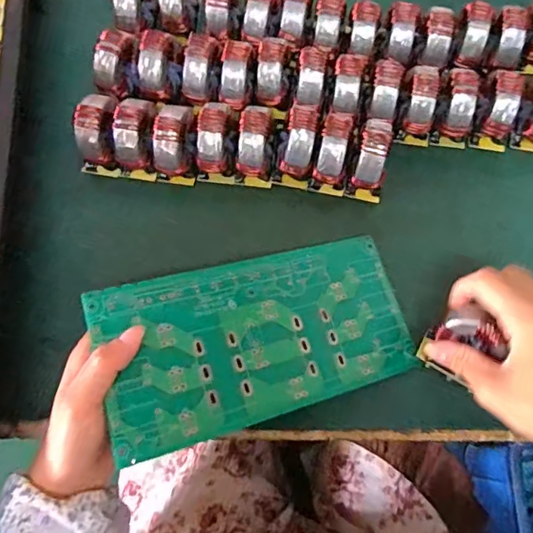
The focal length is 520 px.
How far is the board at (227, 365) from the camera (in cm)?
37.9
